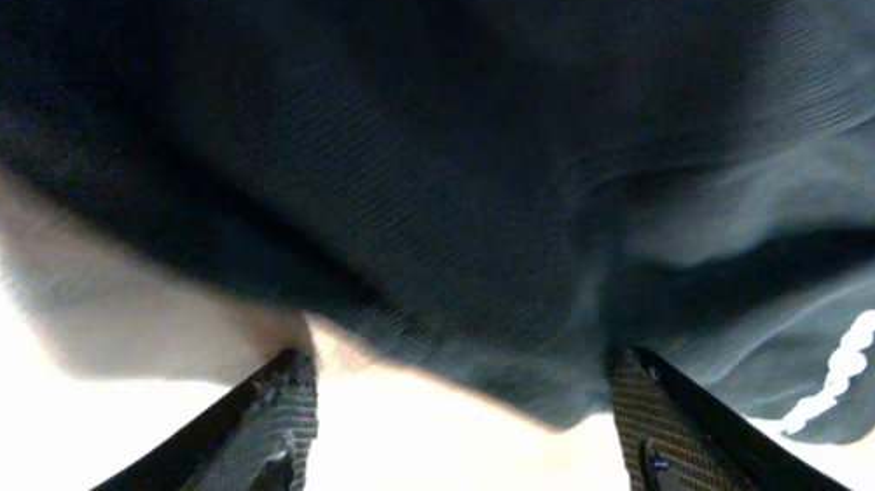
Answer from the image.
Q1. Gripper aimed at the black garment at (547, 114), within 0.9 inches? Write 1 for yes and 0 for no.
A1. 0

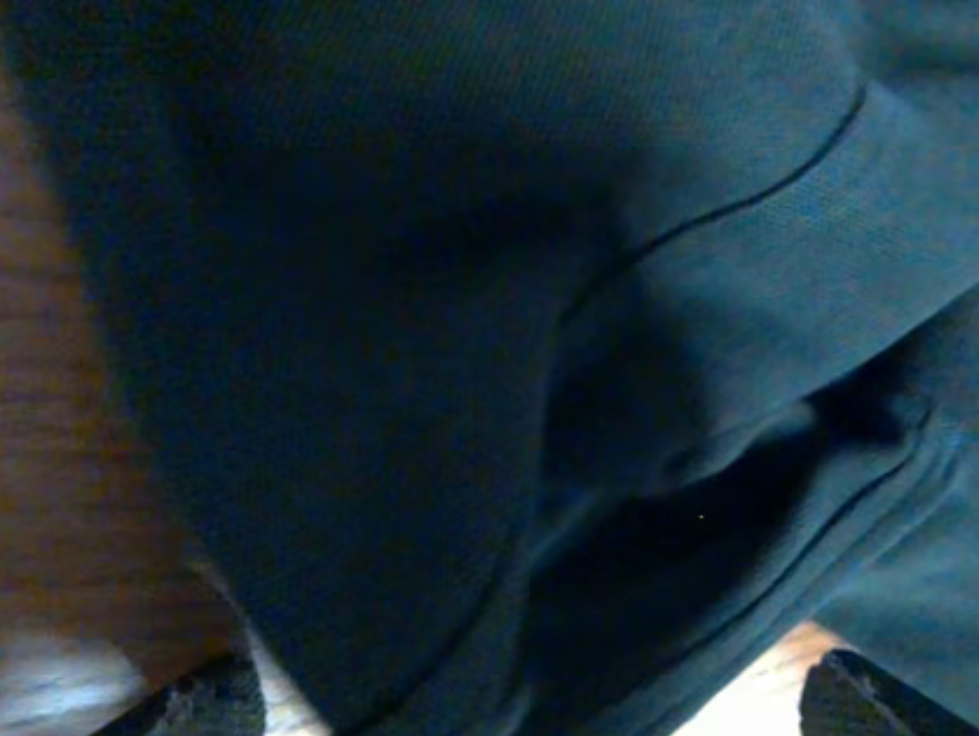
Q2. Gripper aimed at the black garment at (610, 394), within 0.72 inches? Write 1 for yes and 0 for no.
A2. 0

